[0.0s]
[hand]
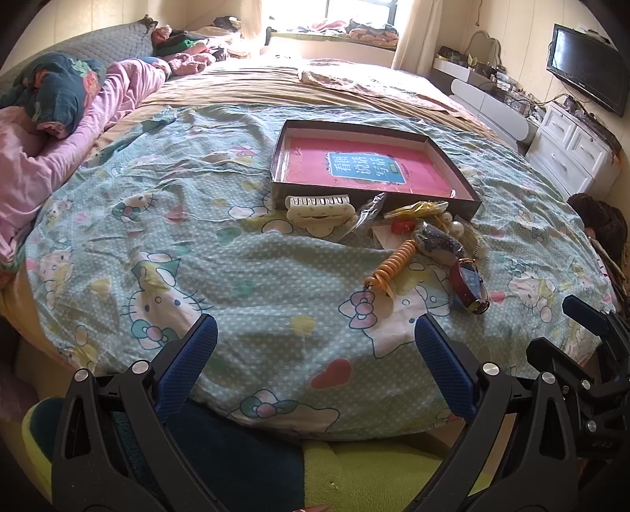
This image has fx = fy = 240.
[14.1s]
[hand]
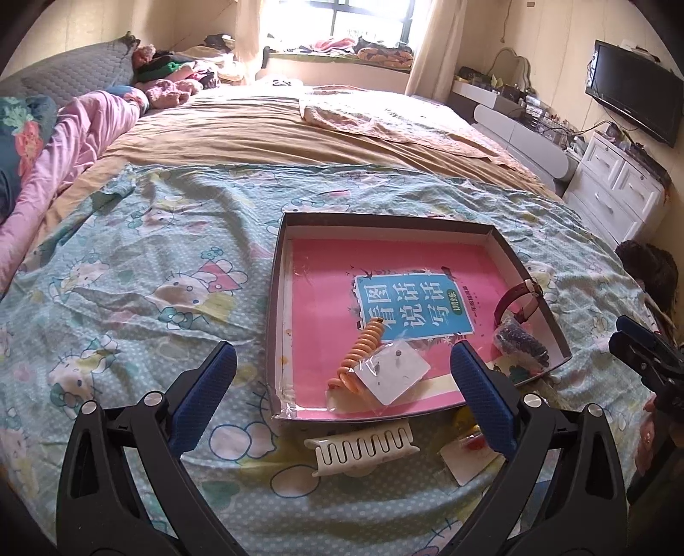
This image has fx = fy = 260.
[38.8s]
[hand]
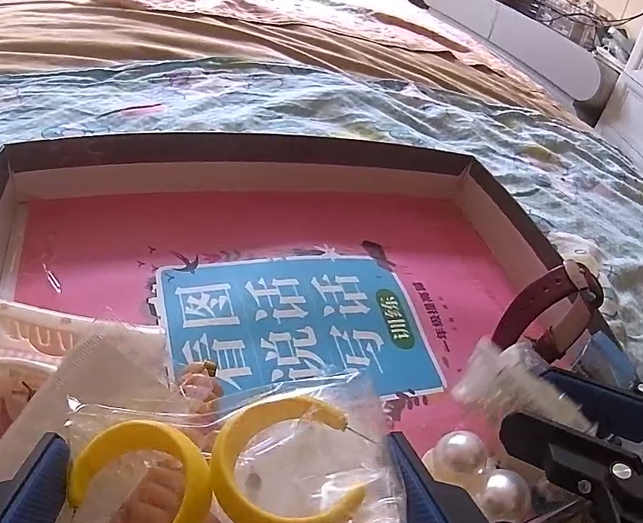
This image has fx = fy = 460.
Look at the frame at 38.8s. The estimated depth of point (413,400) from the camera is 19.1 cm.
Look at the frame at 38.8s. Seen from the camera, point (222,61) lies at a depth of 42.8 cm.
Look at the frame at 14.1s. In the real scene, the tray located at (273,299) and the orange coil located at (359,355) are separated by 8.6 cm, point to point.
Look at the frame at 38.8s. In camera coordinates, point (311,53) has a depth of 52.4 cm.
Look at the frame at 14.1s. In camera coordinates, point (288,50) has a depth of 194.2 cm.
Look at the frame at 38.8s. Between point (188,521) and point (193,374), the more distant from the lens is point (193,374).
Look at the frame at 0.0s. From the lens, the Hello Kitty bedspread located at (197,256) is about 23.3 cm away.
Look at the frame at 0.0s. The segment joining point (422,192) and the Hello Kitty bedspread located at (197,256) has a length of 33.2 cm.
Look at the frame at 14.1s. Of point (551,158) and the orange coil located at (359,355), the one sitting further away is point (551,158).
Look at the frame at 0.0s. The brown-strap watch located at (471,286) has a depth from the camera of 21.3 cm.
